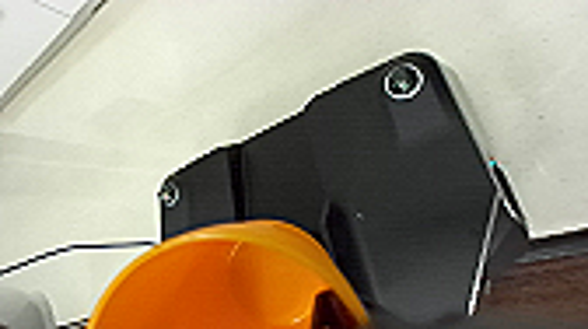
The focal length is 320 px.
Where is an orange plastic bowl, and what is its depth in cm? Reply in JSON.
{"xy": [246, 274], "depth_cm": 16.3}
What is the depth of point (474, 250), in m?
0.378
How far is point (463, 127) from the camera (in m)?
0.420
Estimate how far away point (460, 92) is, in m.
0.474
